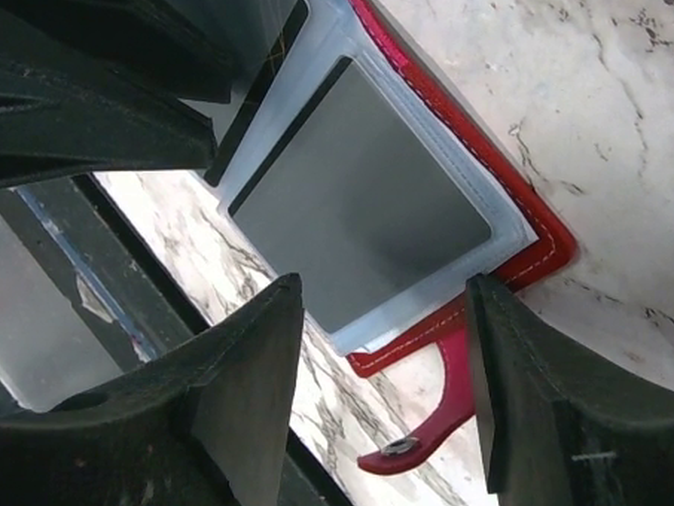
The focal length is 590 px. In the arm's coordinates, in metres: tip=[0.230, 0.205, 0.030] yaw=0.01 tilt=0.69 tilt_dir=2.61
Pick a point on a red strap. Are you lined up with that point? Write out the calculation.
Red strap: at (406, 453)
Where the gripper would land if it went straight down: (414, 264)
Offset right in the picture ~ 0.019 m
Offset up in the picture ~ -0.030 m
Picture right, in the arm's axes = (cos(yaw), sin(yaw)) = (cos(0.01), sin(0.01)) = (1.000, 0.010)
Picture up, in the arm's axes = (-sin(yaw), cos(yaw)) = (-0.010, 1.000)
Move = offset right * picture right + offset up * picture up = 0.019 * (1.000, 0.010) + (-0.030) * (-0.010, 1.000) = (0.019, -0.030) m
Goal = tip + move = (0.230, 0.205) + (0.019, -0.030) = (0.249, 0.175) m
Distance to move = sqrt(0.019**2 + (-0.030)**2) = 0.036 m
Lined up (within 0.02 m)? 0.036 >= 0.02, so no
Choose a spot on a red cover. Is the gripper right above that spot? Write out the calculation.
Red cover: at (551, 252)
Where the gripper would land if it went straight down: (414, 264)
Offset right in the picture ~ 0.035 m
Offset up in the picture ~ 0.015 m
Picture right, in the arm's axes = (cos(yaw), sin(yaw)) = (cos(0.01), sin(0.01)) = (1.000, 0.010)
Picture up, in the arm's axes = (-sin(yaw), cos(yaw)) = (-0.010, 1.000)
Move = offset right * picture right + offset up * picture up = 0.035 * (1.000, 0.010) + 0.015 * (-0.010, 1.000) = (0.035, 0.015) m
Goal = tip + move = (0.230, 0.205) + (0.035, 0.015) = (0.265, 0.220) m
Distance to move = sqrt(0.035**2 + 0.015**2) = 0.038 m
Lined up (within 0.02 m)? 0.038 >= 0.02, so no
